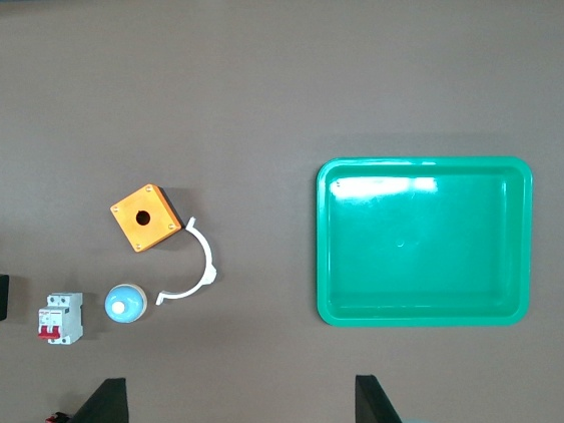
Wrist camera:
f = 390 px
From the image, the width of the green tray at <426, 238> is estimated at 33.2 centimetres.
